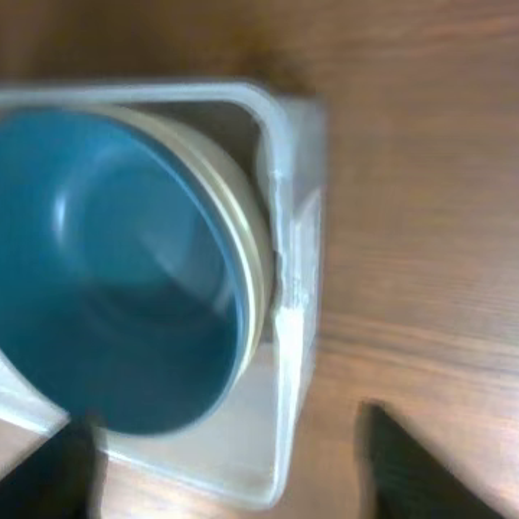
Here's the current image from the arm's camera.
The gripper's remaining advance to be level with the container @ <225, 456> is 10.1 cm.
